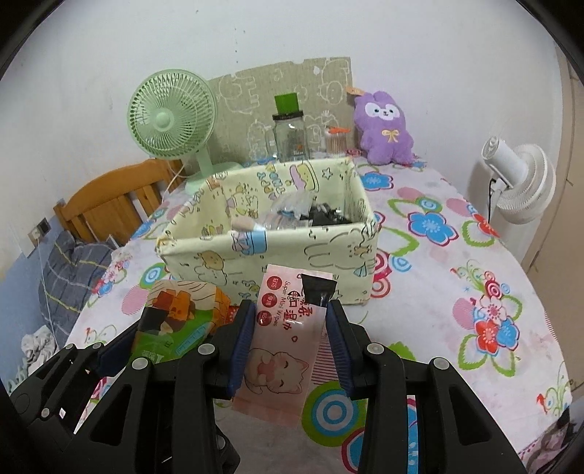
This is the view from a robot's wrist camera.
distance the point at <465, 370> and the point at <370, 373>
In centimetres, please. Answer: 15.8
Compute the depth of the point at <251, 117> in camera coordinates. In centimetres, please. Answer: 56.0
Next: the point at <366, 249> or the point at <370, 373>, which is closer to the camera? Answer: point at <370, 373>
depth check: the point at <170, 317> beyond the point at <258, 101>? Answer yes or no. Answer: no
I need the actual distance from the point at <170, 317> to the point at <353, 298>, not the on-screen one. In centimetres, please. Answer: 15.8
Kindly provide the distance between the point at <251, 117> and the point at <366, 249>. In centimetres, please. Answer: 57.4
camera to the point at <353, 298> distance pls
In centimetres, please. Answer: 20.4
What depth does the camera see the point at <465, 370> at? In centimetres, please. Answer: 13.3
